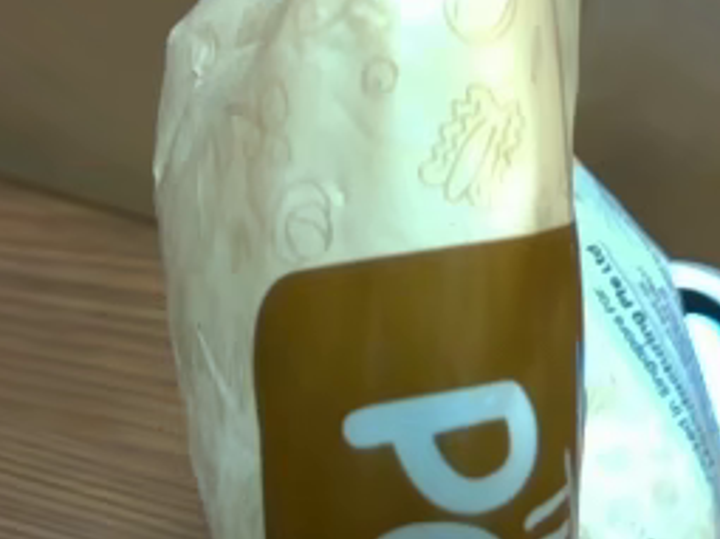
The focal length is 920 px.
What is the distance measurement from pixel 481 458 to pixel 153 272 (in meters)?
0.264

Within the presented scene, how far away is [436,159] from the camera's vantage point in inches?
2.52

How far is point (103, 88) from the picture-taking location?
0.298 meters

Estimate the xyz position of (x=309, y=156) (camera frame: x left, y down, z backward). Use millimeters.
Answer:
(3, -8, -66)

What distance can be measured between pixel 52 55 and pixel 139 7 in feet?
0.142

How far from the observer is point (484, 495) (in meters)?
0.064

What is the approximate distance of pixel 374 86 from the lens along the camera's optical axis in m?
0.065

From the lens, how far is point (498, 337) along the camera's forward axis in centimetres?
6.4

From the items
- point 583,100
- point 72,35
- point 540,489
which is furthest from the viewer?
point 72,35

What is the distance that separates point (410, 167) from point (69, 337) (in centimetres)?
25.5

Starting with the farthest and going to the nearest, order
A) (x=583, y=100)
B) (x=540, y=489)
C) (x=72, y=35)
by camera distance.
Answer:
(x=72, y=35) > (x=583, y=100) > (x=540, y=489)

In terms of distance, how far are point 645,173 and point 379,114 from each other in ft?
0.642

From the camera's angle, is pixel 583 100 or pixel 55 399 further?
pixel 55 399

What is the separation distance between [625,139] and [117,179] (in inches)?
7.00

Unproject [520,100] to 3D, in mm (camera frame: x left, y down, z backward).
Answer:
(-12, -12, -66)

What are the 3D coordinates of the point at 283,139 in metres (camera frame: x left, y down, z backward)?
(0.005, -0.009, -0.067)

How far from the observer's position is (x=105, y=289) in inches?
12.25

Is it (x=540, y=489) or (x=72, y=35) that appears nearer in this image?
(x=540, y=489)

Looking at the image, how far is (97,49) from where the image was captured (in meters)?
0.284

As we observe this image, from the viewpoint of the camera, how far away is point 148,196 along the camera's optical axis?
1.062 feet

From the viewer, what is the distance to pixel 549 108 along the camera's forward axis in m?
0.068
